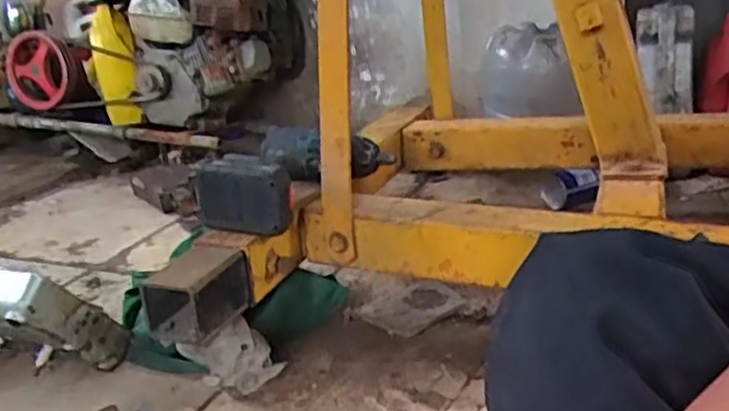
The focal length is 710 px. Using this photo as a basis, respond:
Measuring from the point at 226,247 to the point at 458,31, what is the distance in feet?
3.181

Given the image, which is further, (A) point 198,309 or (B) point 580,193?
(B) point 580,193

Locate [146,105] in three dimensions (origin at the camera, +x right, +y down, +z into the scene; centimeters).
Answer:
(-47.5, -21.7, 154.3)

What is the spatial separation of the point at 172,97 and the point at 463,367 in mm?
997

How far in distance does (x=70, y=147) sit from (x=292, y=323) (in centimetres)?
111.9

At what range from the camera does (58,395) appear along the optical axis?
0.795 m

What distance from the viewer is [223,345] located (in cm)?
73.1

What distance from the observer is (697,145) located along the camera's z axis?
42.03 inches

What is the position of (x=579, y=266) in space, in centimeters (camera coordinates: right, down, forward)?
(13.2, 3.7, 43.3)

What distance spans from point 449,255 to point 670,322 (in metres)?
0.390

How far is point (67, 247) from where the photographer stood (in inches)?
48.21

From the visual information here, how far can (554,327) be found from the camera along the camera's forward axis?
1.436 feet

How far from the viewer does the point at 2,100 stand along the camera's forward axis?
1.860m

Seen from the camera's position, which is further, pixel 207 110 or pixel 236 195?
pixel 207 110

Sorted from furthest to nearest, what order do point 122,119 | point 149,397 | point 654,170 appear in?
point 122,119
point 654,170
point 149,397

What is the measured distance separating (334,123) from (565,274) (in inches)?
15.57

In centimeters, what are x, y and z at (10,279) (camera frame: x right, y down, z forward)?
(-35.8, 7.4, 71.5)

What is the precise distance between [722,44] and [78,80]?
4.369ft

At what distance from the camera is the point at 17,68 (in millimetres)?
1541

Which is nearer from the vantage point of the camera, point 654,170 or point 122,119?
point 654,170

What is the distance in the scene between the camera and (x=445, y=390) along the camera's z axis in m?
0.765

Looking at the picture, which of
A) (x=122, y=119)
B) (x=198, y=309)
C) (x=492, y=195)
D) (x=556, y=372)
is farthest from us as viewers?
(x=122, y=119)

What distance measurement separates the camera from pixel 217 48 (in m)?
1.455
